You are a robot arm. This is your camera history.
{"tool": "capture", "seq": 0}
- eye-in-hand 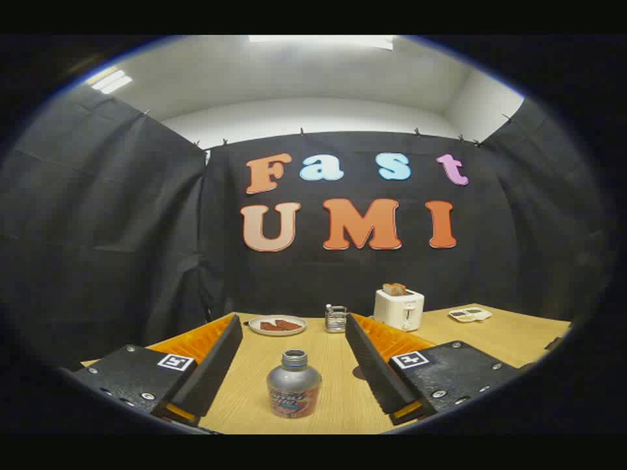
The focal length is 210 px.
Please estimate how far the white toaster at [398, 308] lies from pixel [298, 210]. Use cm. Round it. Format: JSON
{"answer_cm": 67}
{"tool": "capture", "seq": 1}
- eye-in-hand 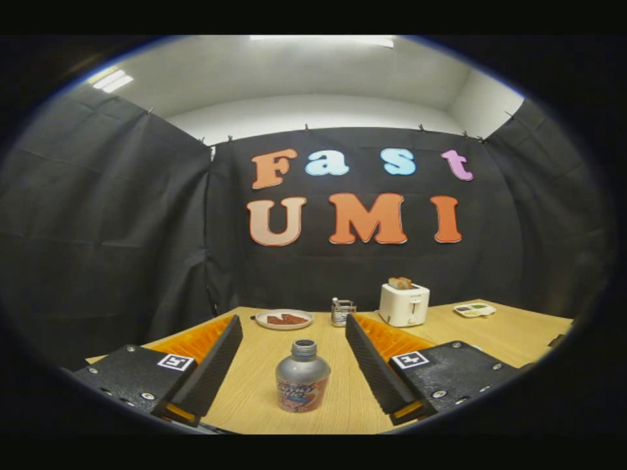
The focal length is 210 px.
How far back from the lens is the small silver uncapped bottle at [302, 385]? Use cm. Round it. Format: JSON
{"answer_cm": 20}
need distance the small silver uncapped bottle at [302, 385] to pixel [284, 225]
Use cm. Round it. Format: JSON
{"answer_cm": 87}
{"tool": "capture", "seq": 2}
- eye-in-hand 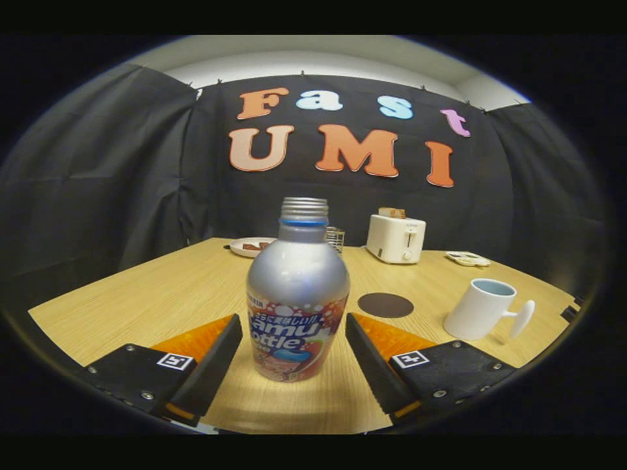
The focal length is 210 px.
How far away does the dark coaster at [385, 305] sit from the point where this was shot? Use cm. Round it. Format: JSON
{"answer_cm": 32}
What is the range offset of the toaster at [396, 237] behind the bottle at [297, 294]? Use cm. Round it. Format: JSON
{"answer_cm": 45}
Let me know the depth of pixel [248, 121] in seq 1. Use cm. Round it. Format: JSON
{"answer_cm": 135}
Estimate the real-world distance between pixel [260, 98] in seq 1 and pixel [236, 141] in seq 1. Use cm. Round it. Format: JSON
{"answer_cm": 68}
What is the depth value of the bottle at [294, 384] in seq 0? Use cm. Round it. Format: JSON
{"answer_cm": 20}
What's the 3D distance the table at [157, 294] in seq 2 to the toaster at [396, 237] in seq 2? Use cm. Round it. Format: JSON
{"answer_cm": 58}
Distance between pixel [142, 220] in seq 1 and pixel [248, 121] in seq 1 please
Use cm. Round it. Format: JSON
{"answer_cm": 115}
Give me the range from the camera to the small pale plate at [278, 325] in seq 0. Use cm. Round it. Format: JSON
{"answer_cm": 70}
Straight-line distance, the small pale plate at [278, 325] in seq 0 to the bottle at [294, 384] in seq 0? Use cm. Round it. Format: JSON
{"answer_cm": 54}
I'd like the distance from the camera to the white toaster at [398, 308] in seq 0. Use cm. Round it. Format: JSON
{"answer_cm": 56}
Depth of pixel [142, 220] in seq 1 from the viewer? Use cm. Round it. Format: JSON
{"answer_cm": 72}
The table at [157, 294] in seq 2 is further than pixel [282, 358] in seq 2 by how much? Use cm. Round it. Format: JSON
{"answer_cm": 15}
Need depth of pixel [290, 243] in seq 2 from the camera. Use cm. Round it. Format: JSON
{"answer_cm": 13}
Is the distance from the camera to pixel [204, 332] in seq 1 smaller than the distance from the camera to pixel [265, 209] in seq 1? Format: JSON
{"answer": true}
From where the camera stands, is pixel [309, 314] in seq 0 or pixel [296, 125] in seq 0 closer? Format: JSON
{"answer": "pixel [309, 314] in seq 0"}
